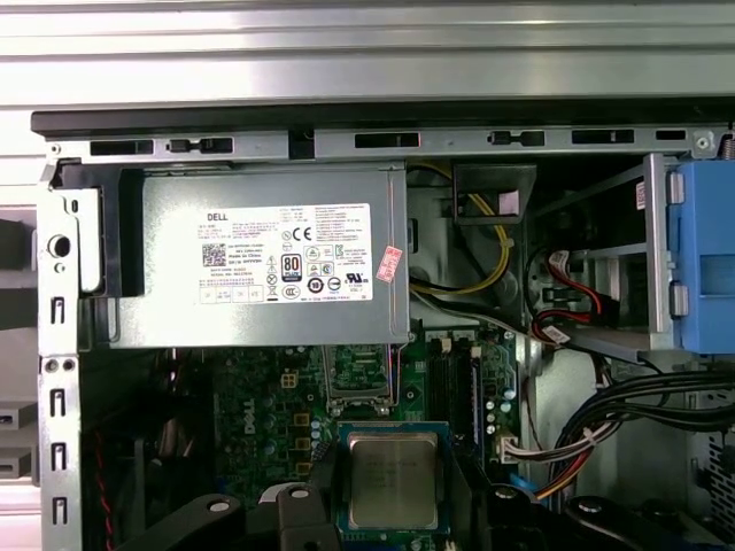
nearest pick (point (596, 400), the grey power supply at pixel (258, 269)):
The grey power supply at pixel (258, 269).
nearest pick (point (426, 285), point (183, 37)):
Point (183, 37).
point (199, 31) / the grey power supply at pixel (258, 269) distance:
10.0cm.
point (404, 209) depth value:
20.0cm.
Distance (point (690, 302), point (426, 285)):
16.2cm.
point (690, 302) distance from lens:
19.3cm.
